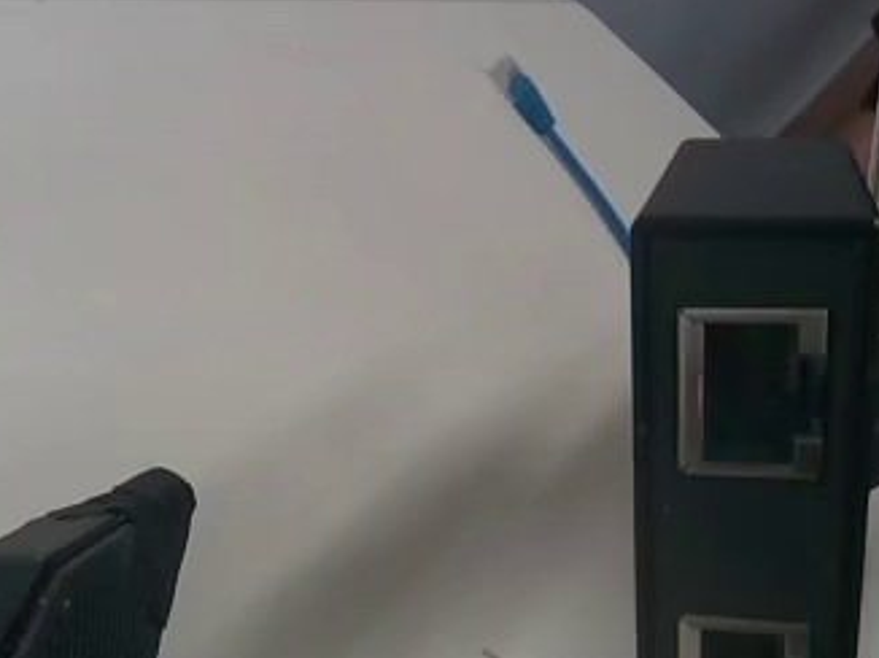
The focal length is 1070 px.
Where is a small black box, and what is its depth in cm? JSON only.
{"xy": [759, 230], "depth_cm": 9.5}
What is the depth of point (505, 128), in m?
0.472
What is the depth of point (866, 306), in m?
0.095
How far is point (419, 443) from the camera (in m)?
0.285
